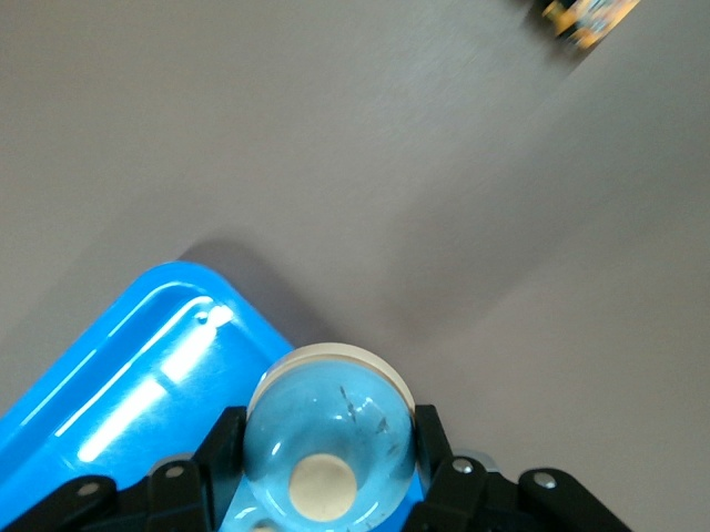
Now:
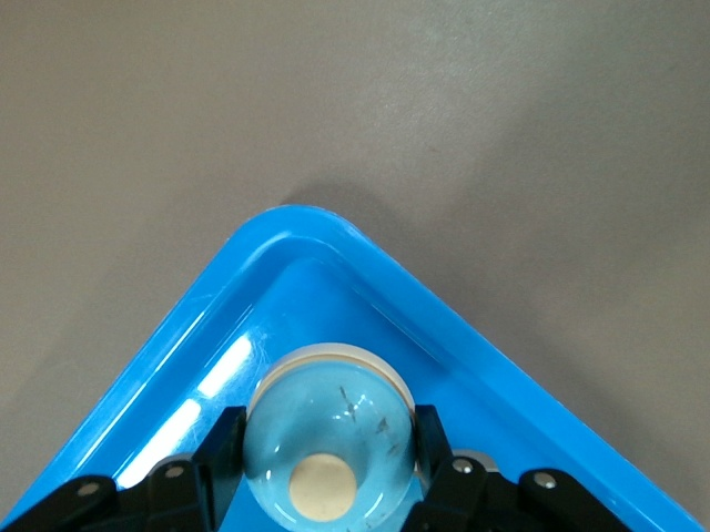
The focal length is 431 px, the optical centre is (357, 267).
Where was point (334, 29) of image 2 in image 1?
[237, 123]
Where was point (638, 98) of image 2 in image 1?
[463, 200]
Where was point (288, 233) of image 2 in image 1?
[178, 282]
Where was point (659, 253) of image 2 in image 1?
[472, 318]
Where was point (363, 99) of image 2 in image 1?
[255, 178]
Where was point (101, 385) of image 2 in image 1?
[34, 377]
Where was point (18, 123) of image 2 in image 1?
out of view
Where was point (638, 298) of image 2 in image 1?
[454, 351]
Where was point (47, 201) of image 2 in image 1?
[2, 229]
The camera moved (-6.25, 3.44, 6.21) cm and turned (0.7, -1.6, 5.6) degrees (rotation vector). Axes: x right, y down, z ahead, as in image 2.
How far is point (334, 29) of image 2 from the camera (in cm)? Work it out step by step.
Match in image 1: (237, 123)
Lens distortion: small
Without the rotation = (237, 123) rotated by (-0.7, 1.6, -5.6) degrees = (237, 142)
Disparity in y = 142 - 29 = 113 px
Pixels from centre = 142 - 267 = -125 px
Depth = (focal length × move down - pixels from centre × move ahead) / disparity = (431 × 3.44 - (-125) × 6.21) / 113 = (1482.64 - (-776.25)) / 113 = 2258.89 / 113 = 20.0 cm
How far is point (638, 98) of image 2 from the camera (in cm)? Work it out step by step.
Match in image 1: (463, 200)
Lens distortion: small
Without the rotation = (463, 200) rotated by (-0.7, 1.6, -5.6) degrees = (469, 194)
Disparity in x = 469 - 638 = -169 px
Pixels from centre = 469 - 357 = 112 px
Depth = (focal length × move right - pixels from centre × move ahead) / disparity = (431 × (-6.25) - 112 × 6.21) / (-169) = (-2693.75 - 695.52) / (-169) = -3389.27 / (-169) = 20.1 cm
